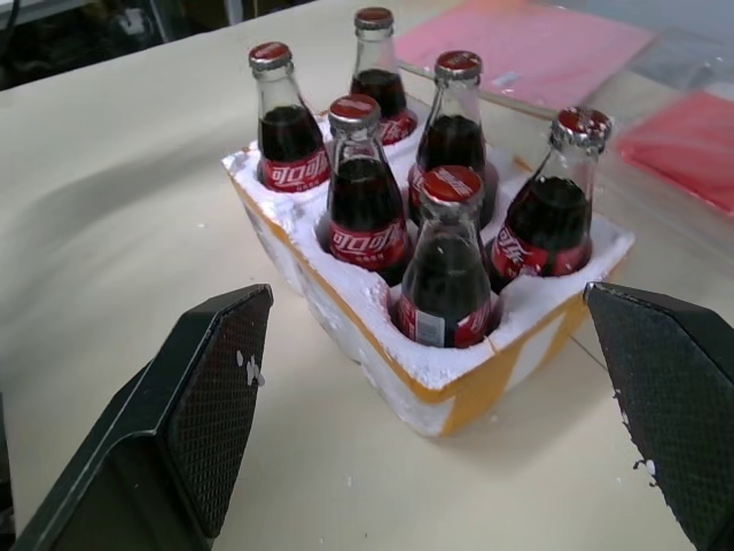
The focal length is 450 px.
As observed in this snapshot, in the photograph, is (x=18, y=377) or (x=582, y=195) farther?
(x=18, y=377)

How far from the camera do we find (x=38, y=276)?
0.419 meters

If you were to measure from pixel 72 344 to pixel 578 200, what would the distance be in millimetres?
391

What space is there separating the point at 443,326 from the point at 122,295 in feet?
1.000

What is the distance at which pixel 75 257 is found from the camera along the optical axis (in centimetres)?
43.2

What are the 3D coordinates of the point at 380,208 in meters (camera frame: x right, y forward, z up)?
(0.011, 0.265, 0.039)

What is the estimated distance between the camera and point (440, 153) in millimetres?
290

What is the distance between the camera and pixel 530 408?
12.21 inches

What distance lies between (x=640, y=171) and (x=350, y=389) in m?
0.379

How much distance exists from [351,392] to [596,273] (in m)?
0.180

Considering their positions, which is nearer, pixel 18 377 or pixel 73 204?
pixel 18 377

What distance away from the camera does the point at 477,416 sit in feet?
0.949

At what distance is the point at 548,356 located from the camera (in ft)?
1.012

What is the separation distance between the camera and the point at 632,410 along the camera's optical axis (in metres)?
0.084

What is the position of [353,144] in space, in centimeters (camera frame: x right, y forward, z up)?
(-0.4, 24.0, 6.9)

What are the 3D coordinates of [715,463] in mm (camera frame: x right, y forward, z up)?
(51, 64, -27)

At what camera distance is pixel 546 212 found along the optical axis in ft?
0.805

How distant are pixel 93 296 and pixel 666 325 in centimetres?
43.7

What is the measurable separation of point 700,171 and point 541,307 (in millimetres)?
334

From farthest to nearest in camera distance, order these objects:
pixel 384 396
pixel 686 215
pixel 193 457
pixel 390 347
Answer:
pixel 686 215
pixel 384 396
pixel 390 347
pixel 193 457

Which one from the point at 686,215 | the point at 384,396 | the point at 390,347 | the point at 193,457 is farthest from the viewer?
the point at 686,215

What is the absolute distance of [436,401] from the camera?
22.5 centimetres

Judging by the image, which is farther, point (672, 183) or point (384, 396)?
point (672, 183)
